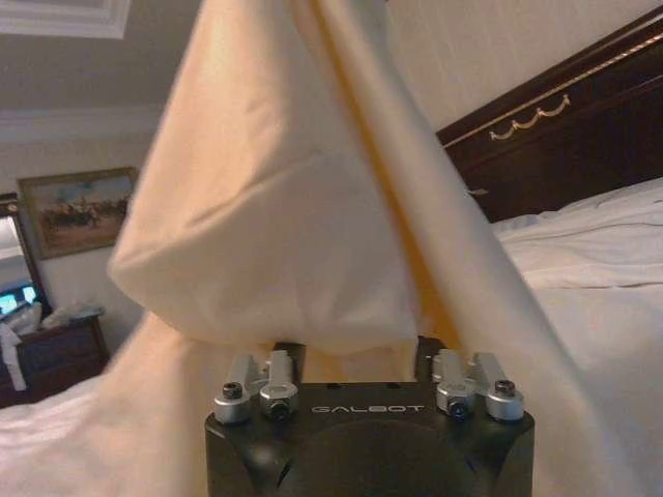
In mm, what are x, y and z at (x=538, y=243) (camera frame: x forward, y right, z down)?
(793, 400, -20)

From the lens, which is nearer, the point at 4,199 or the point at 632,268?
the point at 632,268

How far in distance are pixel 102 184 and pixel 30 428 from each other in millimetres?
2798

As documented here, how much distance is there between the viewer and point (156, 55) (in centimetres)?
288.6

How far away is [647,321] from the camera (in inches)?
17.47

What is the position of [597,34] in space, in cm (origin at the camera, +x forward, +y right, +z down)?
(146.8, 95.8, -79.7)

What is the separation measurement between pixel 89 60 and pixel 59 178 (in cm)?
95.0

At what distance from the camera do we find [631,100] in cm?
138.9

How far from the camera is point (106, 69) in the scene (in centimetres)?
285.6

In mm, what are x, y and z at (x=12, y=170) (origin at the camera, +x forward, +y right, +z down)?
(2958, -2341, -615)

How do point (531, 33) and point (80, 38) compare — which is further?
point (80, 38)

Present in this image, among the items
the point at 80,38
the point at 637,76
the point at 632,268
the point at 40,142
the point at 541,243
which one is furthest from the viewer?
the point at 40,142

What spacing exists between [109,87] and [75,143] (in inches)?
21.32

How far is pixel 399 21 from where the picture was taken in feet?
6.904

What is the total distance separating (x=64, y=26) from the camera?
239.2 centimetres

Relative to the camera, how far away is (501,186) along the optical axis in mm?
1830

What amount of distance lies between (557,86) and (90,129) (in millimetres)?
3351

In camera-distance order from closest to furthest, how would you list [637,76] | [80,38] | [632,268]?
[632,268] < [637,76] < [80,38]

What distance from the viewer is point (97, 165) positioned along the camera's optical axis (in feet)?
10.765

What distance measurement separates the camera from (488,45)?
69.52 inches

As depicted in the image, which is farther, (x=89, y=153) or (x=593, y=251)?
(x=89, y=153)

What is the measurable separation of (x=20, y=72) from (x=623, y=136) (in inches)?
131.41

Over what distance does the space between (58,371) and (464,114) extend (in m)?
2.781
